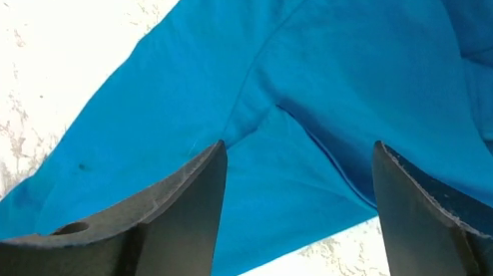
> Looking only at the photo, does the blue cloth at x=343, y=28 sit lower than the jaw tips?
no
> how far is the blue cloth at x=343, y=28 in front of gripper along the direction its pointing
about 10.0 centimetres
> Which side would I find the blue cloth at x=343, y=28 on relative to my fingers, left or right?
right
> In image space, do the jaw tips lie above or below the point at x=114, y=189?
above
